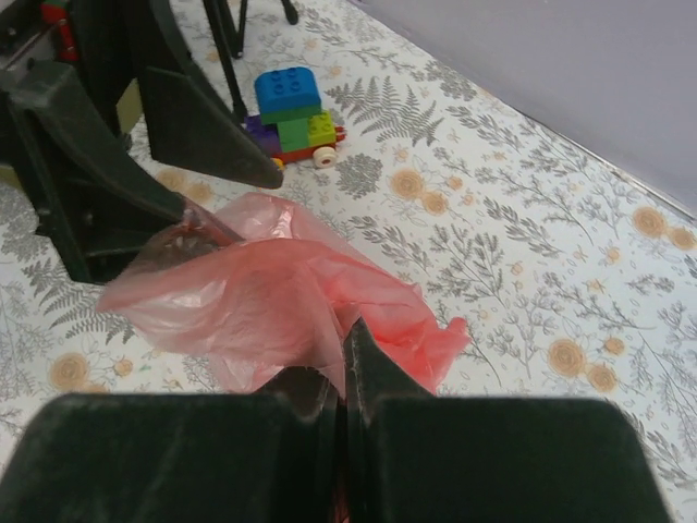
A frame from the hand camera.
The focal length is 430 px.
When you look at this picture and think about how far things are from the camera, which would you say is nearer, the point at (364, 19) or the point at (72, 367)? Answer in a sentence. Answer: That's the point at (72, 367).
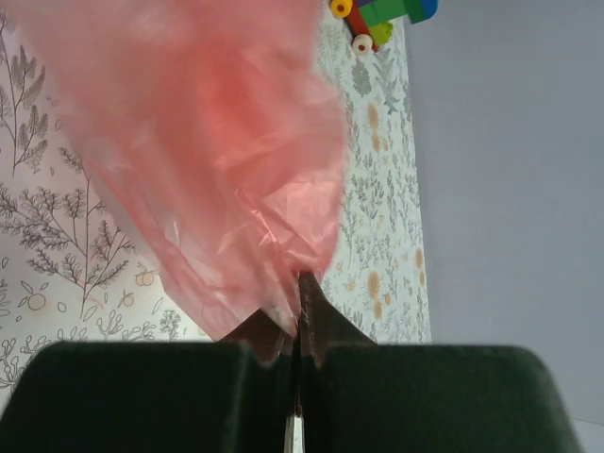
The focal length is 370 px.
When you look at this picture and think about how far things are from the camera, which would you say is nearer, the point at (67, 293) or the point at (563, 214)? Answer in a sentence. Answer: That's the point at (67, 293).
